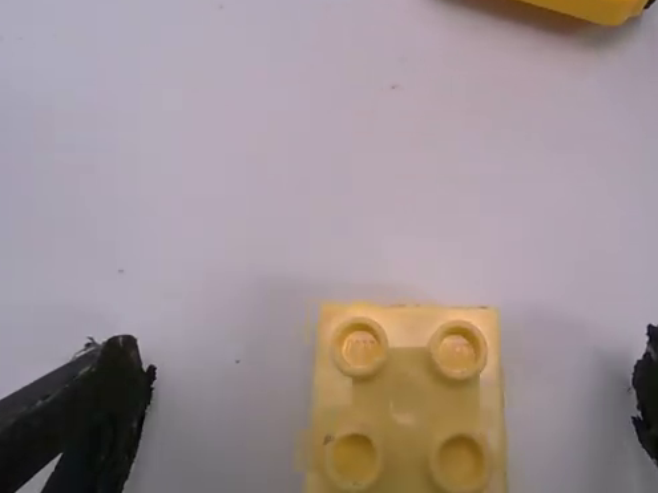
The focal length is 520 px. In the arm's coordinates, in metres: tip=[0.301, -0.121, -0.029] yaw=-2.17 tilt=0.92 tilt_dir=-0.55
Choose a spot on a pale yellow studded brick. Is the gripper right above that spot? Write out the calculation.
Pale yellow studded brick: pixel (407, 413)
Where the gripper would land: (387, 367)
Offset right in the image: about 0.003 m
Offset up in the image: about -0.009 m
Image right, in the arm's axes = (cos(yaw), sin(yaw)) = (cos(-2.17), sin(-2.17)) = (-0.564, -0.826)
Image up, in the arm's axes = (-sin(yaw), cos(yaw)) = (0.826, -0.564)
Move = offset right * image right + offset up * image up = 0.003 * (-0.564, -0.826) + (-0.009) * (0.826, -0.564) = (-0.009, 0.003) m
Target = tip + move = (0.301, -0.121) + (-0.009, 0.003) = (0.292, -0.118) m
Distance to move = sqrt((-0.009)^2 + 0.003^2) = 0.009 m
Lined up (within 0.02 m)? 0.009 < 0.02, so yes
